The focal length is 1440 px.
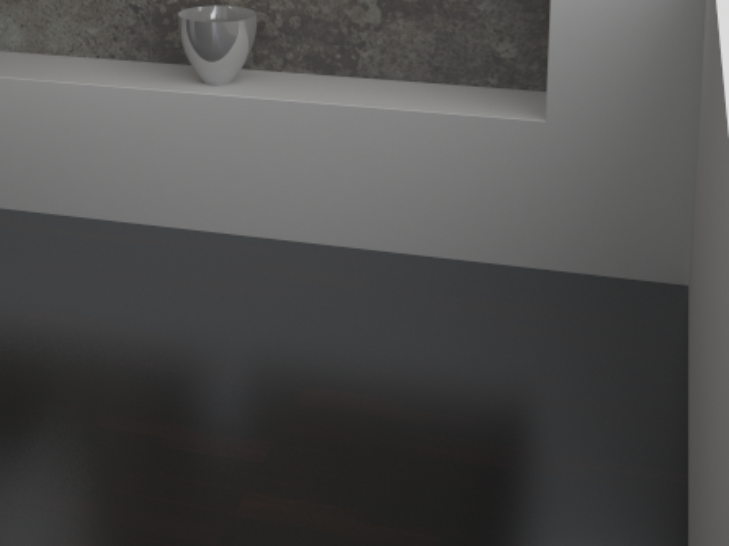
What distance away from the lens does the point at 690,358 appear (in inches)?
124

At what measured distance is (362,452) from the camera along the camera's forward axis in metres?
2.88

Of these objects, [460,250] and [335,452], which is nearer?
[335,452]

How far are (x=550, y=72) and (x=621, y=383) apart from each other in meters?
0.81

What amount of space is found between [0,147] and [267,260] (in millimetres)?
858

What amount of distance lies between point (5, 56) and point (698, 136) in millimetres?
1967

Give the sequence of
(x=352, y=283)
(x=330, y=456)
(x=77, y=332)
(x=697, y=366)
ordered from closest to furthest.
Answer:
(x=697, y=366) < (x=330, y=456) < (x=77, y=332) < (x=352, y=283)

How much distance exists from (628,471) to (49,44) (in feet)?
7.05

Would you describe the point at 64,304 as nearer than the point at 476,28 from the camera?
Yes

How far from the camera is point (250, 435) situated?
2920 millimetres

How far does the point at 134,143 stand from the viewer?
3887 millimetres

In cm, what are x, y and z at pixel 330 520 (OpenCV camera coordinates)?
(-6, 42, 266)

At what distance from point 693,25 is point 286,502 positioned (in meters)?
1.55

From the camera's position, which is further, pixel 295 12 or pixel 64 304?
pixel 295 12

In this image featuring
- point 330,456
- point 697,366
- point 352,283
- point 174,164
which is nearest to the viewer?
point 697,366

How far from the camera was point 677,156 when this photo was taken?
11.8 ft

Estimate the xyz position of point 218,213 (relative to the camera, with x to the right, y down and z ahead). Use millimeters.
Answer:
(-392, -156, 3909)

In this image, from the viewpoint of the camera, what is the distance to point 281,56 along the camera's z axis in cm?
400

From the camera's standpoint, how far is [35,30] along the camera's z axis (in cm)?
414

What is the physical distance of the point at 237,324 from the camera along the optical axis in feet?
11.1

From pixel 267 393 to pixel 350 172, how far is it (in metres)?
0.88

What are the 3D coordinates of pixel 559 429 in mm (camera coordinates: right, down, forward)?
(376, 294, 3003)

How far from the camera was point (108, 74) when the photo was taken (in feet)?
13.0
